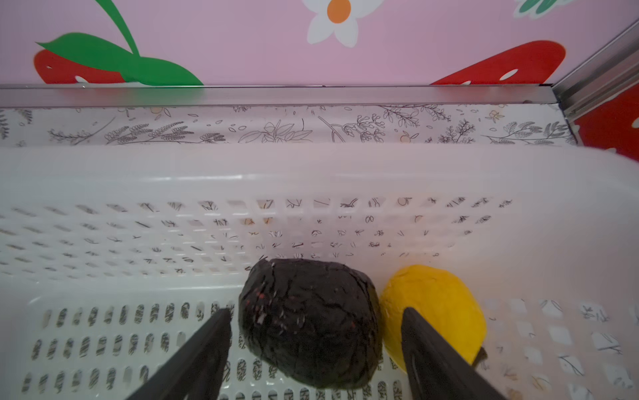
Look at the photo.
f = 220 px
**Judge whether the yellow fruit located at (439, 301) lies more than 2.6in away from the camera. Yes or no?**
Yes.

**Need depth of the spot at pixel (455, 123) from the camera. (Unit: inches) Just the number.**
8.3

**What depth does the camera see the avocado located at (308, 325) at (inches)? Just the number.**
3.7

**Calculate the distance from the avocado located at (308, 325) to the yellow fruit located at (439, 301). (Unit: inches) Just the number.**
2.5

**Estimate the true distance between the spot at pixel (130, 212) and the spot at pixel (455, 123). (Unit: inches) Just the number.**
9.8

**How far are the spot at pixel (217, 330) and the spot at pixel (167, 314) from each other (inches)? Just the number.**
3.5

